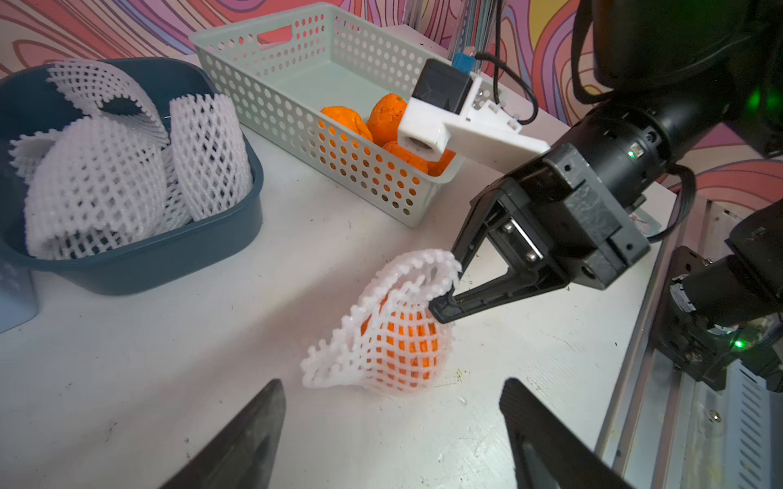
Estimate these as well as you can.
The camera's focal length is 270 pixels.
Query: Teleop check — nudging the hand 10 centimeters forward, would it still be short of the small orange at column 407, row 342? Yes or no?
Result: No
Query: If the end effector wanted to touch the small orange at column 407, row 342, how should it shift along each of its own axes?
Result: Right 0.8 centimeters, down 4.2 centimeters and forward 6.2 centimeters
